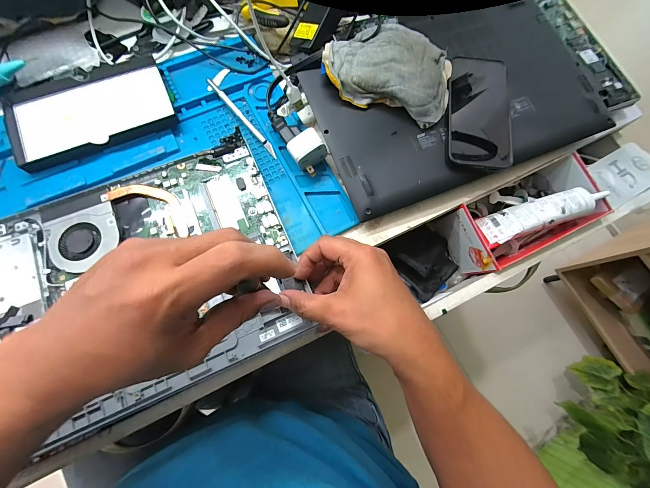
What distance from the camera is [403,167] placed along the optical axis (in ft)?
1.123

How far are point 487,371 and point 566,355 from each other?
25.9cm

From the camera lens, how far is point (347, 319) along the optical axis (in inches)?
9.58

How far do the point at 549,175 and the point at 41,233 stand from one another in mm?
648

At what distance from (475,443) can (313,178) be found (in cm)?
30.5

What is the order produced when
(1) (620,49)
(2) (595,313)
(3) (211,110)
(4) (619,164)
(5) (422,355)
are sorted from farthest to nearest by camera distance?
1. (1) (620,49)
2. (2) (595,313)
3. (4) (619,164)
4. (3) (211,110)
5. (5) (422,355)

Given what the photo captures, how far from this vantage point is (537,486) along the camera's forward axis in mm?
243

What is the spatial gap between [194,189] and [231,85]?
16.3 centimetres

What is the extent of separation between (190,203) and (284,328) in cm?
17.4

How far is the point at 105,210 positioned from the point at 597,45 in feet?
2.289

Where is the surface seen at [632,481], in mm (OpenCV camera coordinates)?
(689, 531, 656)

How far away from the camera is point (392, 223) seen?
35.5 centimetres

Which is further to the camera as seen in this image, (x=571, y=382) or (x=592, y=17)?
(x=592, y=17)

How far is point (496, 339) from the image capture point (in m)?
1.114

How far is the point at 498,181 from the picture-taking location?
37.5 centimetres

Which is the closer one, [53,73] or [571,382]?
[53,73]

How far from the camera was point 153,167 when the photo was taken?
1.114 feet

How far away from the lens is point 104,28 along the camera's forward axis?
0.415 metres

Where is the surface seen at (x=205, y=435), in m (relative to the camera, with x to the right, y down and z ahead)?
(-0.122, 0.195, 0.298)

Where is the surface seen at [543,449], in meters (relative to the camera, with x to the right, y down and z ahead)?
(0.692, 0.649, 0.927)

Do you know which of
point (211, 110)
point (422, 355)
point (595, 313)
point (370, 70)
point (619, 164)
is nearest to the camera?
point (422, 355)

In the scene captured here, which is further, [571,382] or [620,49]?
[620,49]

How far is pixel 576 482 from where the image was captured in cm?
76.8
